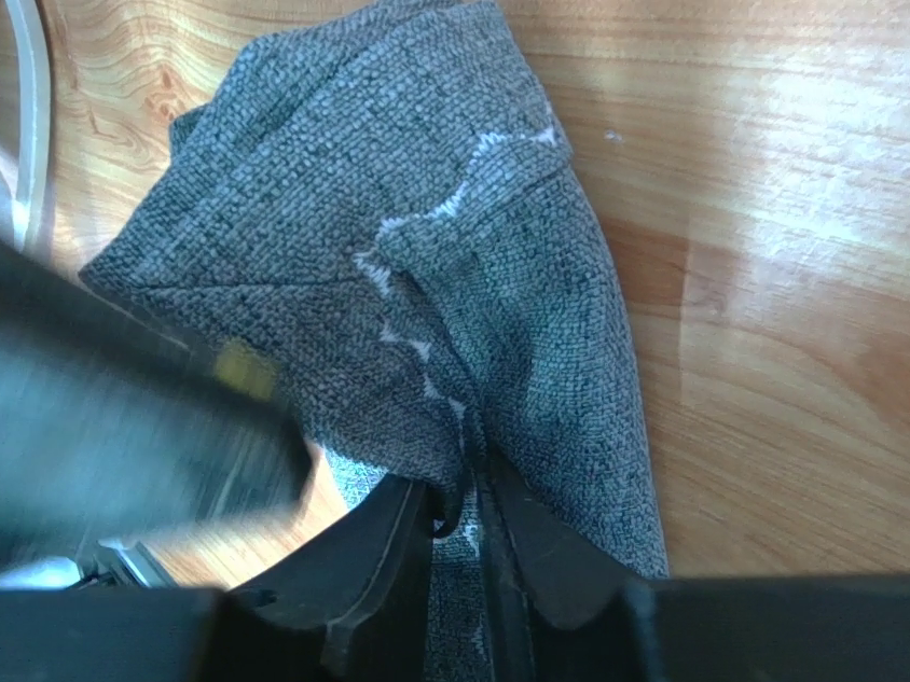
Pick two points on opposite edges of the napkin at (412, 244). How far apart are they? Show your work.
Physical span ~ 9.2 cm
Endpoints: (220, 85), (645, 437)
Apparent span = sqrt((645 - 220)**2 + (437 - 85)**2) = 552 px
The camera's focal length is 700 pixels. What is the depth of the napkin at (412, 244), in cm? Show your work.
Depth = focal length * physical span / apparent span = 700 * 9.2 / 552 = 11.7 cm
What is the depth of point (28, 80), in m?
0.295
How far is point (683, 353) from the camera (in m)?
0.118
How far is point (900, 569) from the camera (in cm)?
10.3
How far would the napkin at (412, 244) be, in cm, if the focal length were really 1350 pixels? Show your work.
Depth = focal length * physical span / apparent span = 1350 * 9.2 / 552 = 22.5 cm
